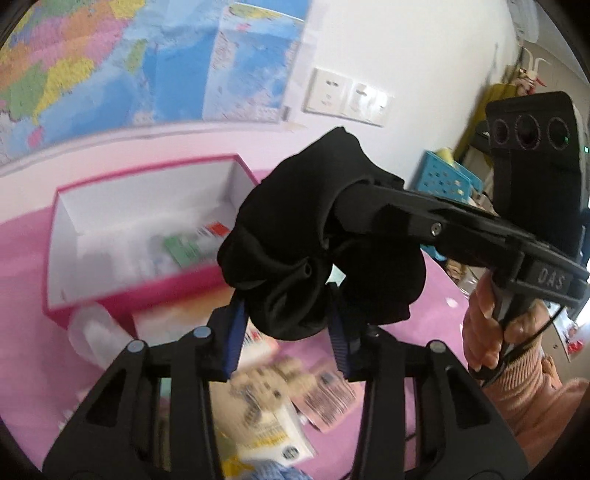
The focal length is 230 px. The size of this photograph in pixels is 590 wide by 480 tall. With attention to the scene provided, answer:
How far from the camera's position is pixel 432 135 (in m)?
0.645

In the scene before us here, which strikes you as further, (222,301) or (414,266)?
(222,301)

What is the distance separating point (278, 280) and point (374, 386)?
59 mm

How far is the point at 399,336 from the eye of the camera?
0.293 meters

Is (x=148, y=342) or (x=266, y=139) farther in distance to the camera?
(x=266, y=139)

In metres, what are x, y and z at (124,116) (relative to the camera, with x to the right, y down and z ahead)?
(-0.220, -0.157, 0.220)

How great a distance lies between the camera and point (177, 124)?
278 mm

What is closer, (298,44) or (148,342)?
(148,342)

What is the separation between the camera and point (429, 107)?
1.718 ft

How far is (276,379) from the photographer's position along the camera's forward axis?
0.634 feet

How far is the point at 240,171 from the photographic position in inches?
12.75

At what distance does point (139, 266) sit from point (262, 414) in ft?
0.786

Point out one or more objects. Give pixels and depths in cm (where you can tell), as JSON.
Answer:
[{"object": "blue basket", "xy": [450, 181], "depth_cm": 64.0}, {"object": "clear bottle", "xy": [92, 332]}, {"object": "tissue pack", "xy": [266, 439]}, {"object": "pink sachet", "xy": [325, 399], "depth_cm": 20.0}, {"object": "beige plush bear", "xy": [258, 391], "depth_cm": 17.7}, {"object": "open pink box", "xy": [148, 236], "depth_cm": 29.1}]

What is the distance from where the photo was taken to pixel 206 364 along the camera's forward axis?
2.48 inches

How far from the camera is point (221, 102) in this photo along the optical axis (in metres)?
0.288

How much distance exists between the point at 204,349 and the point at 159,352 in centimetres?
1.7

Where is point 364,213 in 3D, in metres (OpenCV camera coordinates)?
(0.026, -0.006, 0.072)

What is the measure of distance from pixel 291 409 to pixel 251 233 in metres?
0.213
